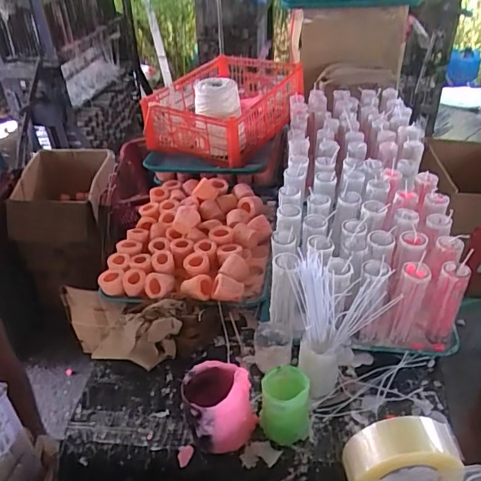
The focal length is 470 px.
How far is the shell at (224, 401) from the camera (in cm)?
67.2
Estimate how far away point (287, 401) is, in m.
0.643
